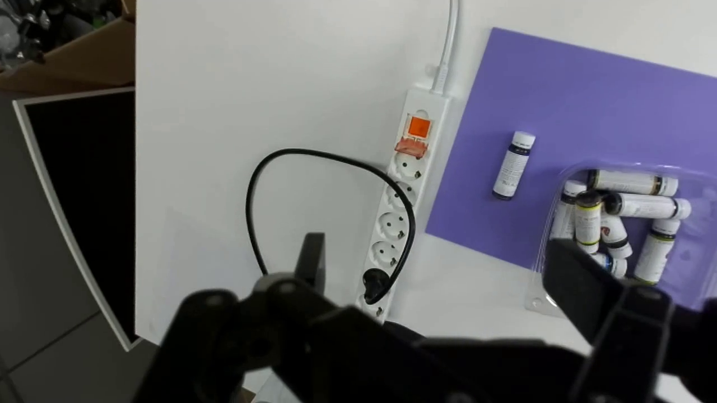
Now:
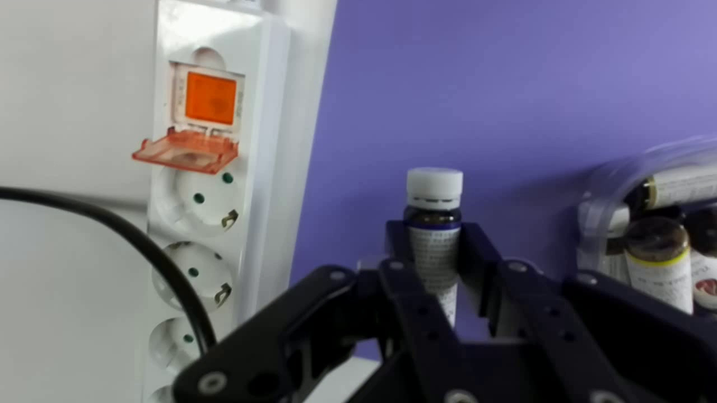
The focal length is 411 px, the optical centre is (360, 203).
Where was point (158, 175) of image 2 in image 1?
[393, 154]
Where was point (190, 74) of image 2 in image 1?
[413, 117]
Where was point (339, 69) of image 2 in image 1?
[471, 114]
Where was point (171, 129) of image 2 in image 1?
[402, 137]
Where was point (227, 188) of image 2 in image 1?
[417, 161]
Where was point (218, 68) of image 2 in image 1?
[424, 116]
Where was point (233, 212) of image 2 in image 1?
[418, 172]
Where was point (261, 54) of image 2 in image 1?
[441, 113]
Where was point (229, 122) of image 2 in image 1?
[424, 136]
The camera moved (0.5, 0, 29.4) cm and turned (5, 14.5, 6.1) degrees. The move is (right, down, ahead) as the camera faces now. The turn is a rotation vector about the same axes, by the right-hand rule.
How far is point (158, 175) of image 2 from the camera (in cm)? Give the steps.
Match in image 1: (393, 154)
Lens distortion: small
Without the rotation = (393, 154) rotated by (-5, -14.5, -6.1) degrees = (285, 192)
Shift in x = 285 − 158 = 127 px
Pixels from centre = 285 − 360 = -75 px
Depth = (focal length × move right − pixels from centre × move ahead) / shift = (411 × 0.5 − (-75) × 29.4) / 127 = (205.5 − (-2205)) / 127 = 2410.5 / 127 = 19.0 cm
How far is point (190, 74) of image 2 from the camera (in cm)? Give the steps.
Match in image 1: (413, 117)
Lens distortion: small
Without the rotation = (413, 117) rotated by (-5, -14.5, -6.1) degrees = (301, 154)
Shift in x = 301 − 190 = 111 px
Pixels from centre = 301 − 360 = -59 px
Depth = (focal length × move right − pixels from centre × move ahead) / shift = (411 × 0.5 − (-59) × 29.4) / 111 = (205.5 − (-1734.6)) / 111 = 1940.1 / 111 = 17.5 cm
